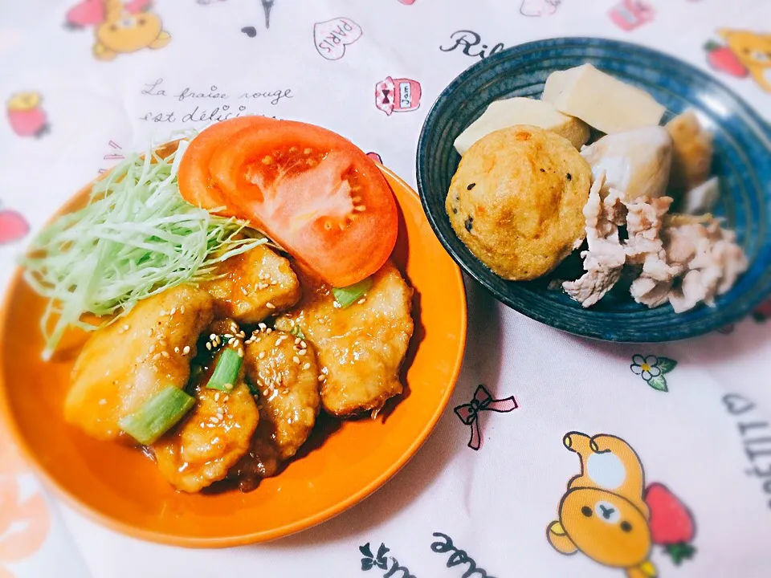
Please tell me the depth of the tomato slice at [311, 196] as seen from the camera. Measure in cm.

28.1 centimetres

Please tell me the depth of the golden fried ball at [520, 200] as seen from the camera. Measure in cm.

25.9 centimetres

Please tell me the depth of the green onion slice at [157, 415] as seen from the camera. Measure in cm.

24.3 centimetres

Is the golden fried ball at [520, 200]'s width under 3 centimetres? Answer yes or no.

no

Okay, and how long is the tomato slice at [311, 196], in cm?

9.0 centimetres

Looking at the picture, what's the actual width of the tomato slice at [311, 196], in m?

0.050 metres

